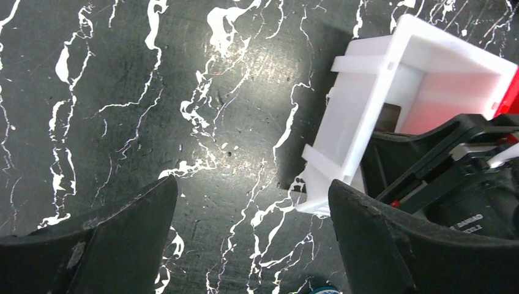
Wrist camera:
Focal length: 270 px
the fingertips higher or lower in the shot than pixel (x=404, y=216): Higher
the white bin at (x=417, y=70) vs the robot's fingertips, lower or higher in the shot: Higher
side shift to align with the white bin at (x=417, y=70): Right 18 cm
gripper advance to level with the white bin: 16 cm
